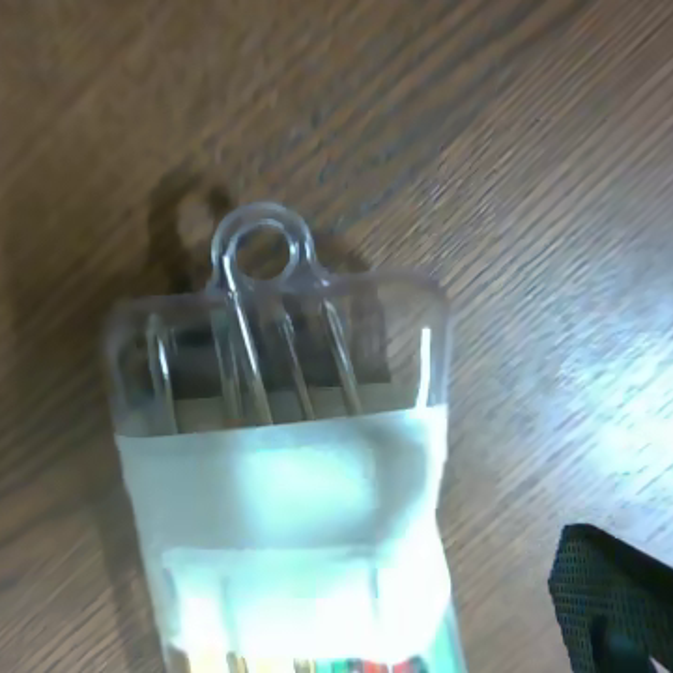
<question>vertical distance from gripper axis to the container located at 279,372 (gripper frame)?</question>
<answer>Approximately 0.3 centimeters up.</answer>
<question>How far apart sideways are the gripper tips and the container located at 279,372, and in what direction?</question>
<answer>Probably 0.7 centimeters to the right.</answer>
